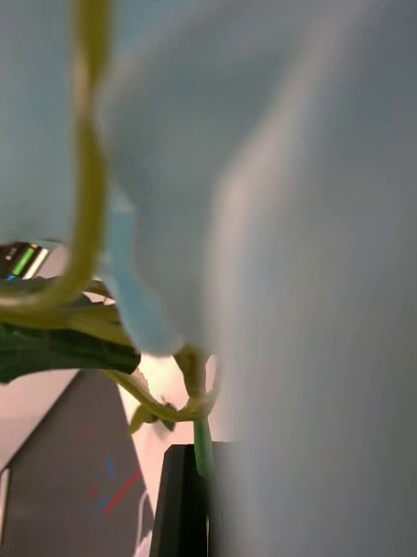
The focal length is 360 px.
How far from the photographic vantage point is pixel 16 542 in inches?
86.70

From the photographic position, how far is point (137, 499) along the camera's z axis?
168.4 centimetres

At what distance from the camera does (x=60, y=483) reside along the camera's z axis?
86.65 inches

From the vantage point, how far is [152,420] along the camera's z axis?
0.65m

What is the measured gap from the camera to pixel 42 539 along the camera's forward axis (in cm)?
203.5

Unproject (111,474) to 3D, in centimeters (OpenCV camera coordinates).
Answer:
(-51.8, 104.6, 190.4)

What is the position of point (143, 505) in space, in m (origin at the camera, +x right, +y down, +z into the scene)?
(-0.298, 1.038, 1.640)

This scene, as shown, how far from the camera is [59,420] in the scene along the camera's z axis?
2.63 m

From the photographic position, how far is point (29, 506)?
7.574ft

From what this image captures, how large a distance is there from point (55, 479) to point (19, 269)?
4.564 ft

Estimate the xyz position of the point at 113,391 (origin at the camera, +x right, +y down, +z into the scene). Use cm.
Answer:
(-61.9, 73.2, 232.8)

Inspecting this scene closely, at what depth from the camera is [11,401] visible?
2.57m

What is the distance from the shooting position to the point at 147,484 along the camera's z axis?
1.910 ft

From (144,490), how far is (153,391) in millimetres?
1270
